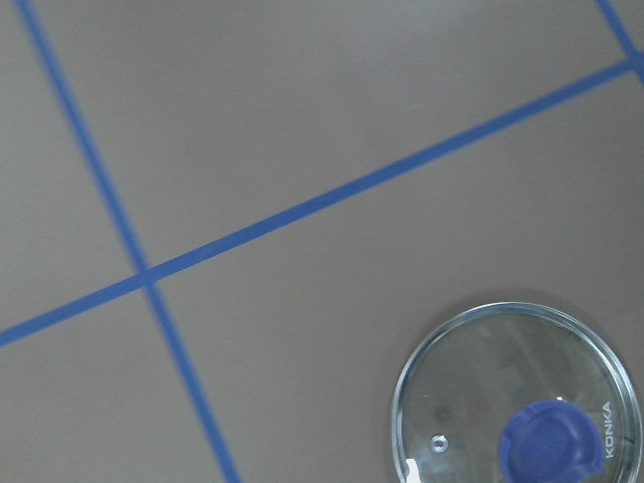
what depth is point (207, 18) at
~13.8 inches
Using depth, how far is point (3, 315) from point (207, 18)?
~10.3 inches
Find the depth of point (3, 315).
~13.0 inches
